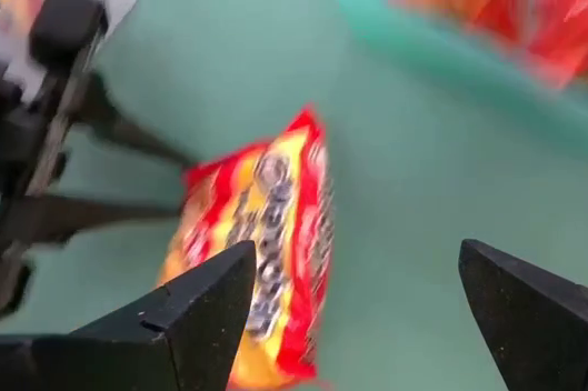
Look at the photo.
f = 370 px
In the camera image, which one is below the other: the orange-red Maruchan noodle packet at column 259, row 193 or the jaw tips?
the jaw tips
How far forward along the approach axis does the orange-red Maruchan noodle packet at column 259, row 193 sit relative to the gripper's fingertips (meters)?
0.066
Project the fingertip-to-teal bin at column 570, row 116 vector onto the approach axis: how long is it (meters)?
0.069
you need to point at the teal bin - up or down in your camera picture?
up
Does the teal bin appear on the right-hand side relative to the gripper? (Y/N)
Y
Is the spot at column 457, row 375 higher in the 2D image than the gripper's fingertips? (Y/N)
N
